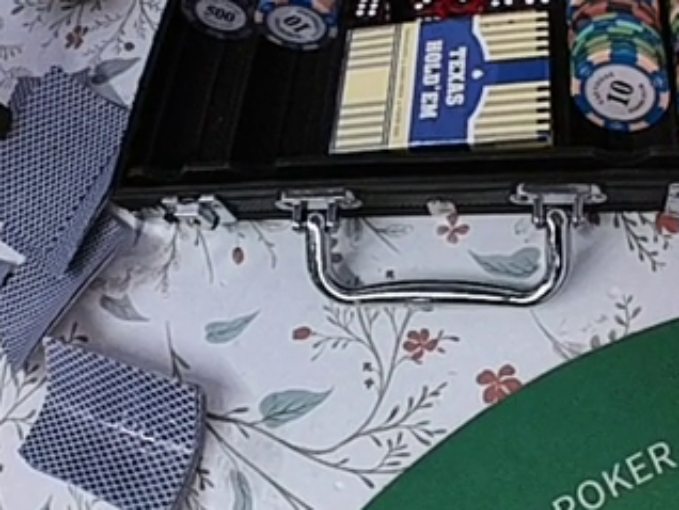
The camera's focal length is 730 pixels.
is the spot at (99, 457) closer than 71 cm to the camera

yes

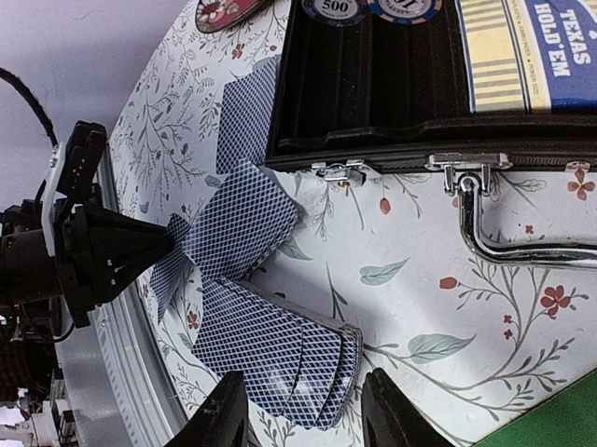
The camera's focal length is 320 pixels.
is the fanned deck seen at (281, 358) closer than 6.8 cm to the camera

no

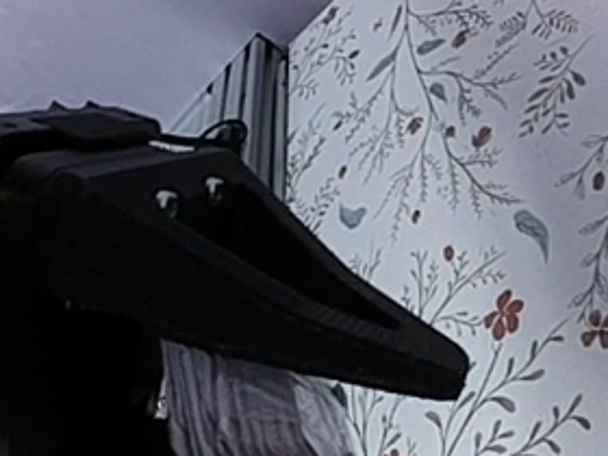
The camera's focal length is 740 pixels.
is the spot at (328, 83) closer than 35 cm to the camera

no

